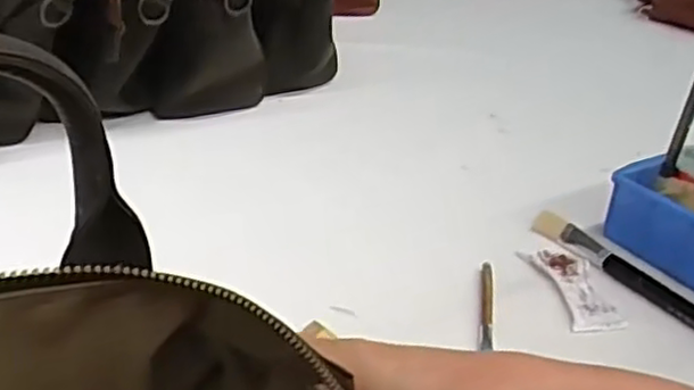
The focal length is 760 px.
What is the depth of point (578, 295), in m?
0.594
